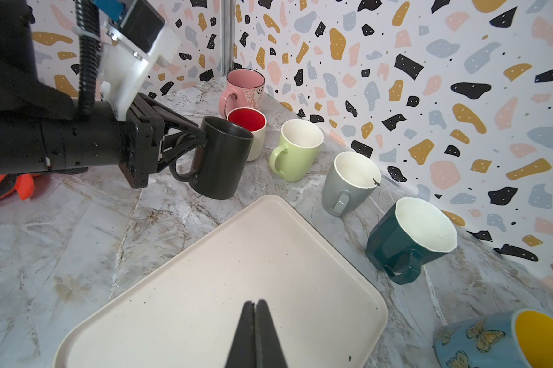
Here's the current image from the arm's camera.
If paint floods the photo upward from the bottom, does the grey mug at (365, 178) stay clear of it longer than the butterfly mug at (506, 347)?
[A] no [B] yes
[B]
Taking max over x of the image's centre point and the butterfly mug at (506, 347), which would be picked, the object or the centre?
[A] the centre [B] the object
[B]
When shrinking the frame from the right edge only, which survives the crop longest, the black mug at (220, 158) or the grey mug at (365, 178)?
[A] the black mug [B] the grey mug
[A]
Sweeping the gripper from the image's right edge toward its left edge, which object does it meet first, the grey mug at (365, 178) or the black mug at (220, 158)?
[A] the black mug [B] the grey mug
[B]
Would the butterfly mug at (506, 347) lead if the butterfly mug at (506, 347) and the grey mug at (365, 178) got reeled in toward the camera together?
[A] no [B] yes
[B]
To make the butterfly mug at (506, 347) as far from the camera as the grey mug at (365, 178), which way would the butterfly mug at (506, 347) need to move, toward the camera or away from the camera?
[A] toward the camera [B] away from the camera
[B]
